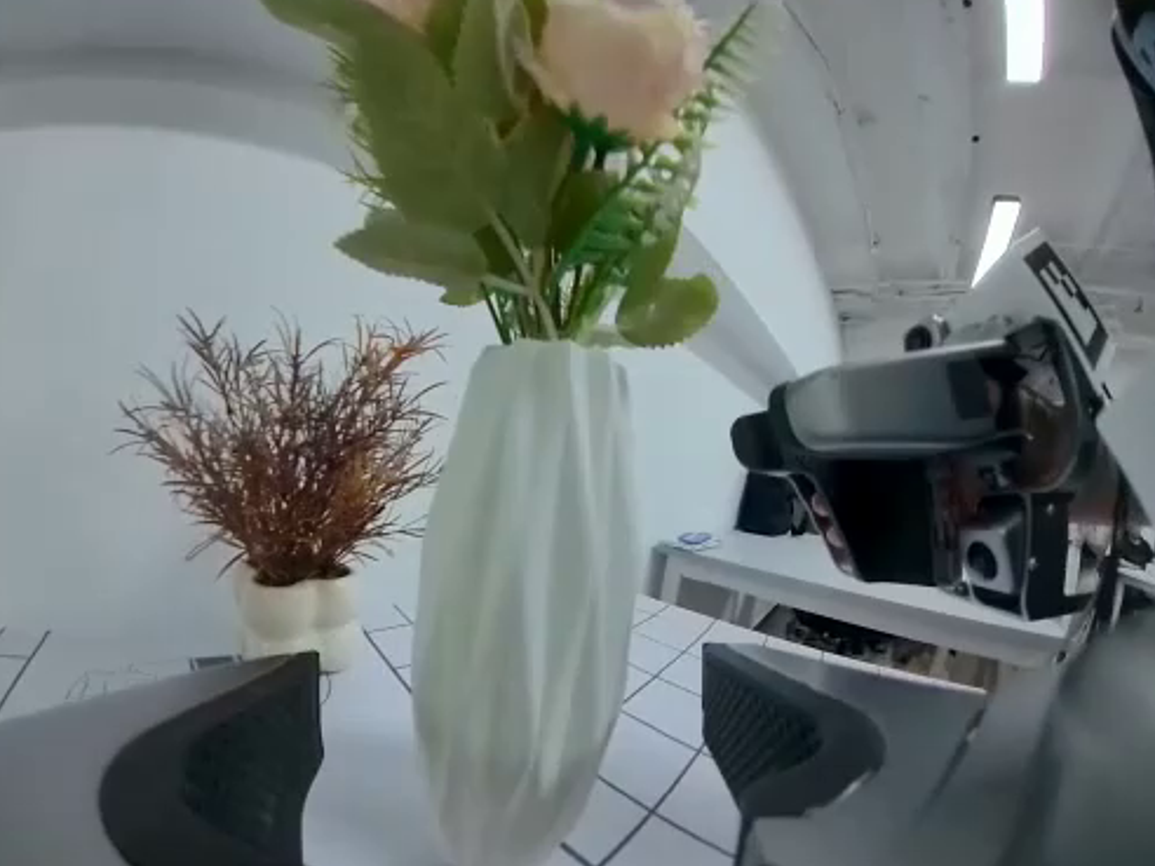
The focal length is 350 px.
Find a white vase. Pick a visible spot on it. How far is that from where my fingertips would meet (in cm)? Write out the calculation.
Where the fingertips would meet: pixel (551, 648), depth ≈ 11.0 cm
White vase: pixel (529, 545), depth ≈ 8.1 cm
Forward = object depth - fingertip depth = 8.1 - 11.0 = -2.9 cm
Right of the fingertips ≈ -0.7 cm
Down from the fingertips ≈ -4.0 cm
Straight-line distance = sqrt(forward^2 + right^2 + down^2) = sqrt((-2.9)^2 + (-0.7)^2 + (-4.0)^2) = 5.0 cm
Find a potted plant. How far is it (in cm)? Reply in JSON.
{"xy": [289, 454], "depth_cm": 20.4}
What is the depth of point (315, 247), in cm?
36.2
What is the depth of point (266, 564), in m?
0.208
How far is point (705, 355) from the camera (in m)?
1.051
